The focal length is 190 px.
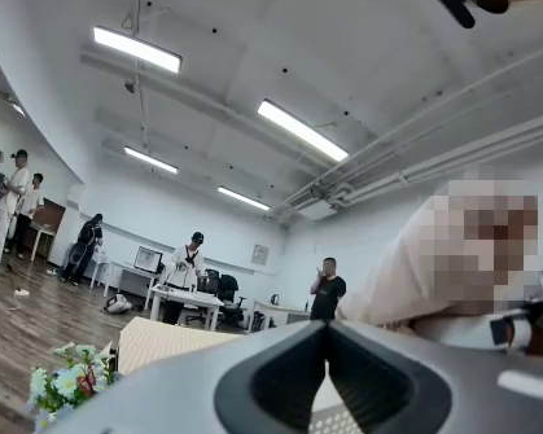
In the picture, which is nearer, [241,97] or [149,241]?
[241,97]

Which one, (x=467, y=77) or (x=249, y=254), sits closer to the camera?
(x=467, y=77)

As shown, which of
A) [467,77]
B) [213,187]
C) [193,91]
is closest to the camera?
[467,77]

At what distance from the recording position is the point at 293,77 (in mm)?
2312

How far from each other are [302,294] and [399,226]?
8.585 ft

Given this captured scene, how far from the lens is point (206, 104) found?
2.96 meters

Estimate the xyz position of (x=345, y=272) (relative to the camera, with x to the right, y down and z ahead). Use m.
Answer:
(1.291, 1.008, 3.223)

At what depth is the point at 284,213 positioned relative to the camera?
17.189 ft

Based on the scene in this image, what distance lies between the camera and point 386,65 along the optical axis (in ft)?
5.68

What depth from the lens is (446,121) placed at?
1.61 m

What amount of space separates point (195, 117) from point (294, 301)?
4314mm

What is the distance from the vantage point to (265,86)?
100.76 inches

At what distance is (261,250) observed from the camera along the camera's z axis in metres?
5.62

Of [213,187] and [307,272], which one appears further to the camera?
[213,187]

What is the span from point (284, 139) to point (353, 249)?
227.9 cm

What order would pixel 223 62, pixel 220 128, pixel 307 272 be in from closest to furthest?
pixel 223 62 → pixel 220 128 → pixel 307 272

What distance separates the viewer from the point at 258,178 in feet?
15.21

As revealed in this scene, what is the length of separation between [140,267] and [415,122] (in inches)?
231.42

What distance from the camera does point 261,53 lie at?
2.12 meters

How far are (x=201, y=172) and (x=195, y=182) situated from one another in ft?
1.95

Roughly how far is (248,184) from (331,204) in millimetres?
2060

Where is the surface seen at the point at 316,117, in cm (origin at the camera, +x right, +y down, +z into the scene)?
(64.5, -155.7, 278.6)

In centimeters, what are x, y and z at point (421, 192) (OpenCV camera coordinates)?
(219.9, -39.3, 233.6)
